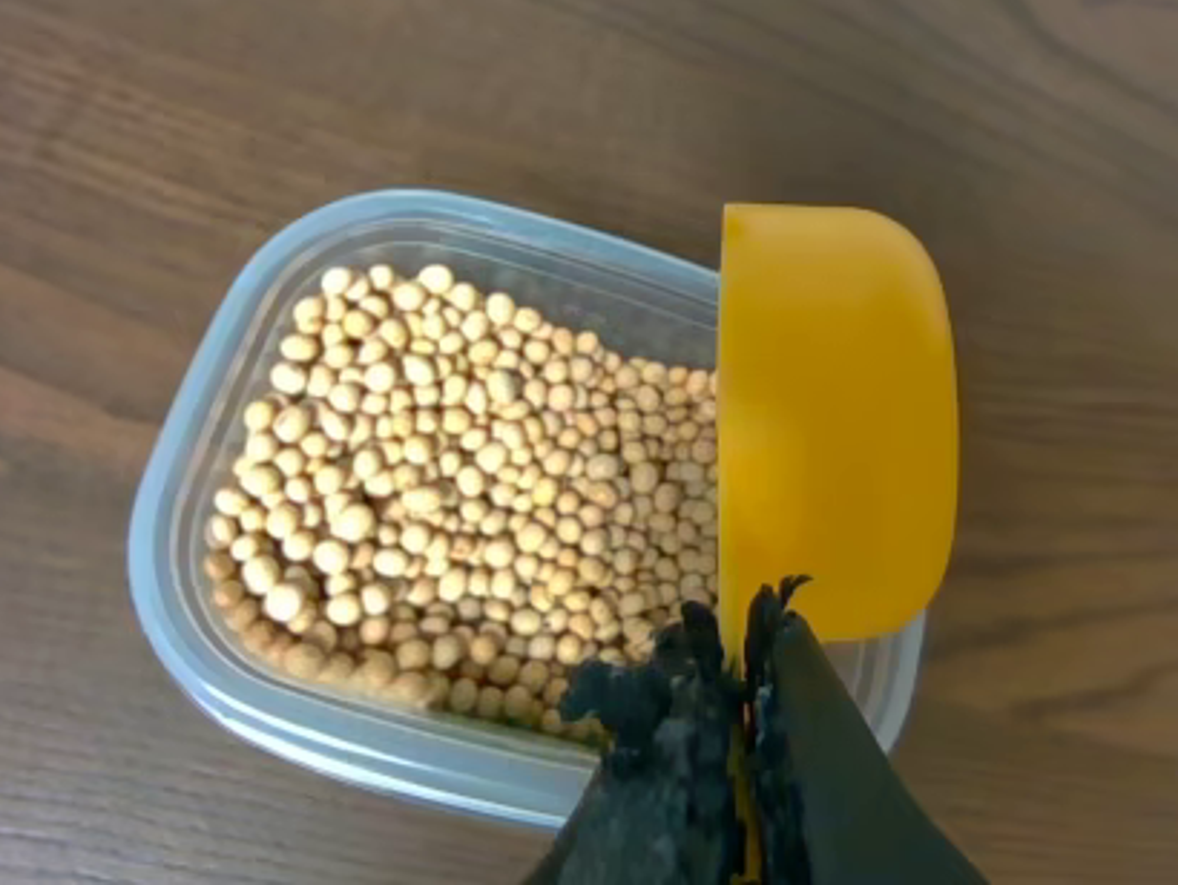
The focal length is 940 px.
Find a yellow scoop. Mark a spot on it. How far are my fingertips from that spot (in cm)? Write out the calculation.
Where the fingertips would meet: pixel (704, 705), depth ≈ 9.5 cm
Yellow scoop: pixel (834, 357), depth ≈ 10.9 cm
Forward = object depth − fingertip depth = 10.9 − 9.5 = 1.4 cm
Right of the fingertips ≈ 1.5 cm
Down from the fingertips ≈ -3.5 cm
Distance = √(forward² + right² + down²) = √(1.4² + 1.5² + (-3.5)²) = 4.1 cm
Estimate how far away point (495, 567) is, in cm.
21.0
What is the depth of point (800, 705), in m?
0.074
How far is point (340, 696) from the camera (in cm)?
17.8
